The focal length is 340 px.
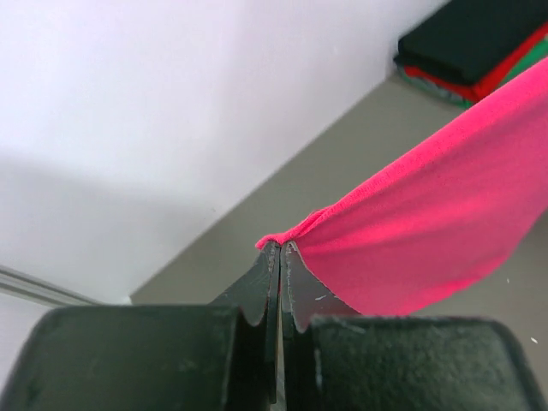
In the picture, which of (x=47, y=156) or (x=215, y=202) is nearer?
(x=47, y=156)

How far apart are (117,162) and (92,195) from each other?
79 millimetres

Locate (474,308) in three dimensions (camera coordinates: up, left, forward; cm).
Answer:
(-16.2, -31.0, 52.3)

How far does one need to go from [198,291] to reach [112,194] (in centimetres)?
27.2

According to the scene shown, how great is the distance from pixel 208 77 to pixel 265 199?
1.011ft

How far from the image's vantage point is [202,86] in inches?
23.76

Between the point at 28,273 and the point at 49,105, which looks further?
the point at 28,273

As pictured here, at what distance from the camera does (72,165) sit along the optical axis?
0.559m

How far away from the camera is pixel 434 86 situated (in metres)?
0.753

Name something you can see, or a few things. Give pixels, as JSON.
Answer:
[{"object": "pink t-shirt", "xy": [429, 239]}]

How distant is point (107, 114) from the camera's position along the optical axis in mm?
543

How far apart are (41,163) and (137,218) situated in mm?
205

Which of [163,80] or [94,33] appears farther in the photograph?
[163,80]

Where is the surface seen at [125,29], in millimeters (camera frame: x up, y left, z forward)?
(261, 226, 489)

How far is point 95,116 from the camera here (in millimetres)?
535

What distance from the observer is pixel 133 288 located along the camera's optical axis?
795 millimetres

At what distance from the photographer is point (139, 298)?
78.7 cm

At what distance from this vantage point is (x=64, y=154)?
0.543m
